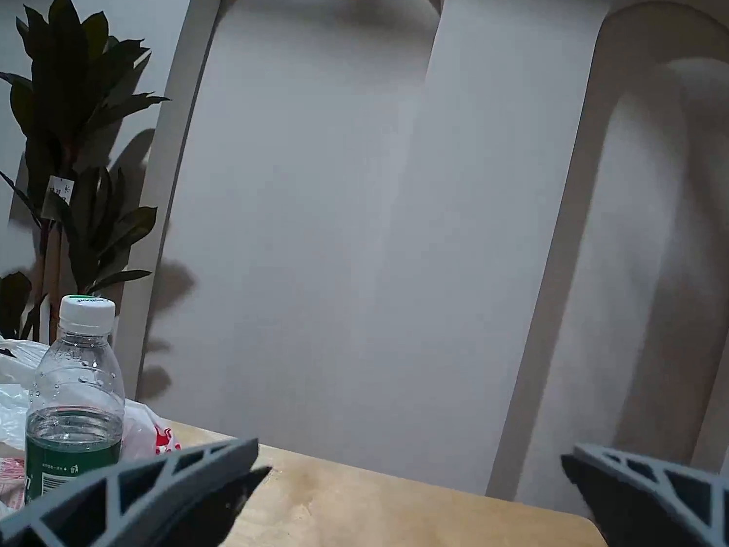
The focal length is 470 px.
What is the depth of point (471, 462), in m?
1.542
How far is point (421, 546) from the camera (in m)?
0.432
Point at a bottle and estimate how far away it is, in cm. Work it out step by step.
Location: (76, 416)
Edge pixels: (30, 398), (124, 400)
Size in the image = √((124 - 30)² + (400 - 398)²) = 94 px
Real size ≈ 5.7 cm
Distance = focal length · real size / size in the image = 470 · 5.7 / 94 = 28.5 cm
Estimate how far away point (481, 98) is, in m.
1.452
